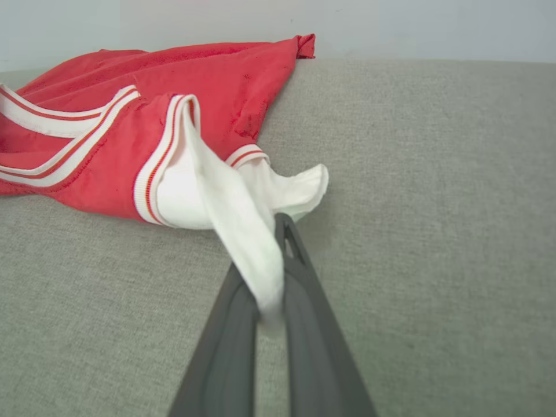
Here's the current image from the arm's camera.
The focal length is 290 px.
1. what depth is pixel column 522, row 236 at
approximately 16.1 centimeters
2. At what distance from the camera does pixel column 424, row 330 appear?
approximately 14.0 centimeters
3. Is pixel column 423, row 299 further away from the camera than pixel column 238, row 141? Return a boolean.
false
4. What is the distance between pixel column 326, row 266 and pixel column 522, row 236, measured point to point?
approximately 11.3 centimeters
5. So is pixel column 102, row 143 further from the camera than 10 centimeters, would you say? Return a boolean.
true
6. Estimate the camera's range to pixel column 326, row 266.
approximately 16.0 centimeters
